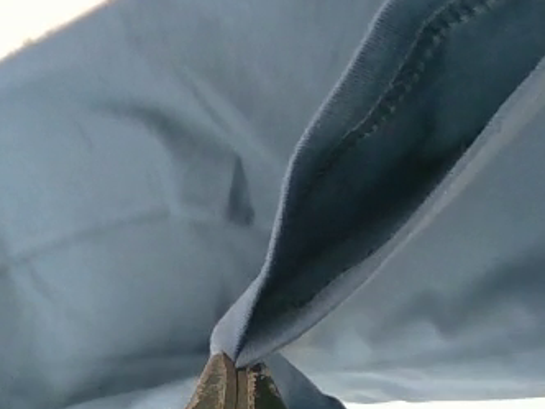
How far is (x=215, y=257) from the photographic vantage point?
14.57 inches

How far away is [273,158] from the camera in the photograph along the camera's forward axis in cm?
33.0

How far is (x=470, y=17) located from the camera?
0.226 metres

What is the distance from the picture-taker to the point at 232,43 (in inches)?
12.67

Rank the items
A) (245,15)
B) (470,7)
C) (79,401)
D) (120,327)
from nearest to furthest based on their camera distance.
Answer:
(470,7)
(245,15)
(120,327)
(79,401)

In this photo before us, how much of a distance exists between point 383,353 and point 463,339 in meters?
0.035

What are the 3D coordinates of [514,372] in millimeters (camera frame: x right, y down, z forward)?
(99, 69, 259)

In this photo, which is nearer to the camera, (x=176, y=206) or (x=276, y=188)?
(x=276, y=188)

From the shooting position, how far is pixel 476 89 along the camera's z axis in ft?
0.760

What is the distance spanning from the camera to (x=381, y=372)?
28.4cm

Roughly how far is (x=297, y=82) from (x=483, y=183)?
0.114 m

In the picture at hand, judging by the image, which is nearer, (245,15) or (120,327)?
(245,15)

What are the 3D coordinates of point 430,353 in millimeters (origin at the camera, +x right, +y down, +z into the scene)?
(67, 64, 269)

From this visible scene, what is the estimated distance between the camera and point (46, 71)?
0.392 metres

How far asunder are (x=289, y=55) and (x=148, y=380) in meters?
0.238

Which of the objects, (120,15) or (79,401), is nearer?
(120,15)

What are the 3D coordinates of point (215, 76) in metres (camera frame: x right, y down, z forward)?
(-0.029, -0.063, 0.328)

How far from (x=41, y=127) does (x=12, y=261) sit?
0.117 metres

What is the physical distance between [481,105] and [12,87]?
0.306 meters

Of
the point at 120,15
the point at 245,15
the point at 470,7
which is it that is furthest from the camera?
the point at 120,15

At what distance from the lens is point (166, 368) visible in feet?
1.354

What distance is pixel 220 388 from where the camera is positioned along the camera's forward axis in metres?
0.115

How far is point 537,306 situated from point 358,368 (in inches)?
3.25
